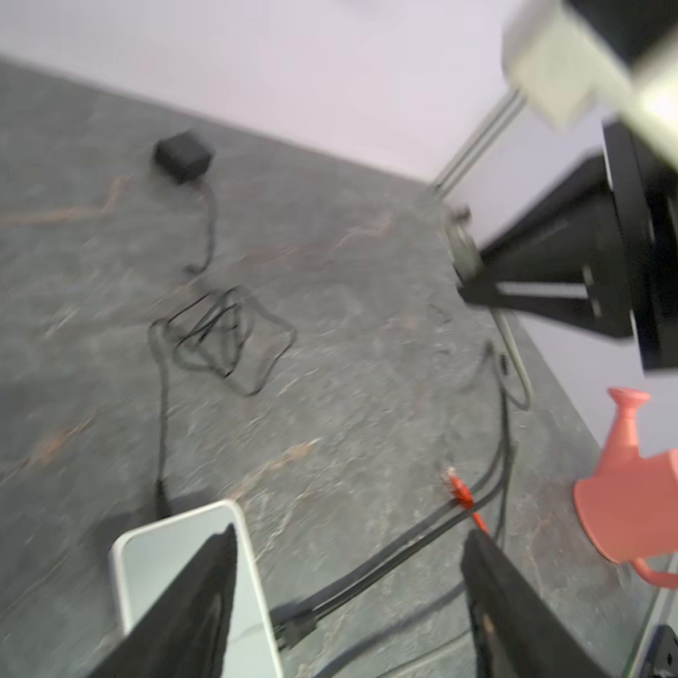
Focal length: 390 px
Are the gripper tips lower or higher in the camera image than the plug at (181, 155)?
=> lower
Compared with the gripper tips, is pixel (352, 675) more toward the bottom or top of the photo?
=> bottom
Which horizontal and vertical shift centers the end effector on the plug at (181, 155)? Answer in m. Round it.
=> left 0.15 m, up 0.07 m
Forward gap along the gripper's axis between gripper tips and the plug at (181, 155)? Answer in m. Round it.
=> 0.36 m
